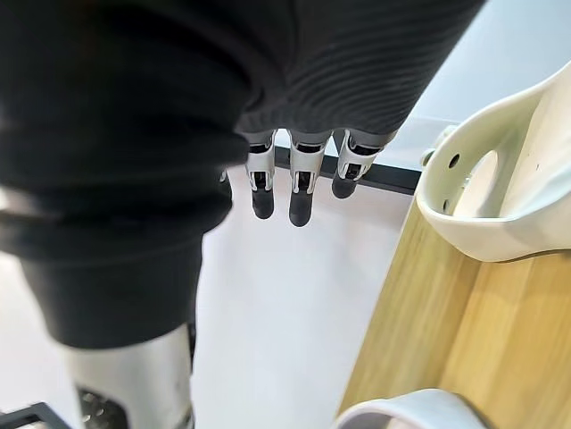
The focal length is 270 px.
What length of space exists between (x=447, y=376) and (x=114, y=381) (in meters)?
0.171

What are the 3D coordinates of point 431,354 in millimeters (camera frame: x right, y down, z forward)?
(97, 82, 168)

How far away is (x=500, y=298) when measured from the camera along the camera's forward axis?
0.427 ft

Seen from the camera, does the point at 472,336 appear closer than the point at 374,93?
No

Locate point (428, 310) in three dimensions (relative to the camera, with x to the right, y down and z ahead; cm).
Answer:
(10.6, 6.0, 18.8)

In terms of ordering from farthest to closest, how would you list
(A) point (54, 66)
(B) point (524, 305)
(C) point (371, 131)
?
(B) point (524, 305)
(C) point (371, 131)
(A) point (54, 66)

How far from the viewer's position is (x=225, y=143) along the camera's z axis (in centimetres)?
5.3

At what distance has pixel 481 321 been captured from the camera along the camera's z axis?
0.453ft

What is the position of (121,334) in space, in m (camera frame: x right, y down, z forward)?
(-0.031, 0.022, 0.053)

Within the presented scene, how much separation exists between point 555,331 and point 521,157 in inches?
3.33

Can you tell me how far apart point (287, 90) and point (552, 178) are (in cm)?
11.3

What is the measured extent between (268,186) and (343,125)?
0.276 feet

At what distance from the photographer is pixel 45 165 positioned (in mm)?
39

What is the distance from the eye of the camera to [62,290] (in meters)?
0.047

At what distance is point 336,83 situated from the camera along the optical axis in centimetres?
6.1

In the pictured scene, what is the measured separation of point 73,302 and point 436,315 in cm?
20.0

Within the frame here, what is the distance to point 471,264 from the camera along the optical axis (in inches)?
6.48

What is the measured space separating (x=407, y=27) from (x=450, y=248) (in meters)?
0.173

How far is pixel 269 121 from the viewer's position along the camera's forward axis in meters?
0.073

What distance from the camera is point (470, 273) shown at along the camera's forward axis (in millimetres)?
162

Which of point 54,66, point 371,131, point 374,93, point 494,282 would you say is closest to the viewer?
point 54,66

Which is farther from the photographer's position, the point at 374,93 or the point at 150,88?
the point at 374,93

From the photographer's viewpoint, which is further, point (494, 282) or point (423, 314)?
point (423, 314)
